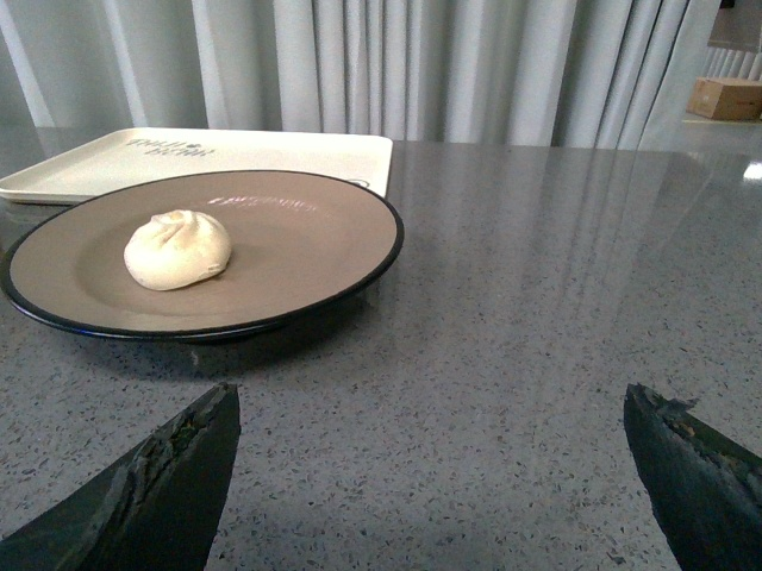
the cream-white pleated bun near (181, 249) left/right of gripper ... left
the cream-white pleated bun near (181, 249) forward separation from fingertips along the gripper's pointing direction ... 0.16 meters
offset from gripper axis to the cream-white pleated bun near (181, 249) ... left: 0.12 meters, down: 0.04 meters
